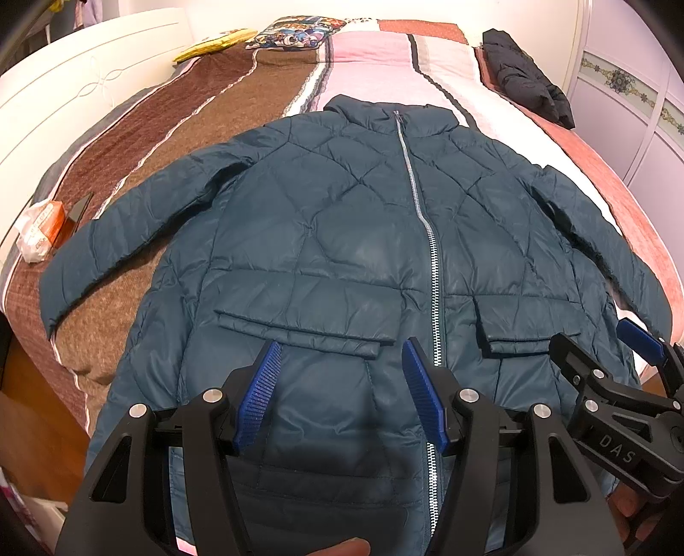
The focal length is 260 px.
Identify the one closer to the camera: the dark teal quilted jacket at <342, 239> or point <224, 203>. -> dark teal quilted jacket at <342, 239>
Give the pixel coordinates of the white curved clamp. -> not in the image
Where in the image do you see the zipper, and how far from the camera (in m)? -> <435, 285>, 0.213 m
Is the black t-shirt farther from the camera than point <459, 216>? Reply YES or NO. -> not in the image
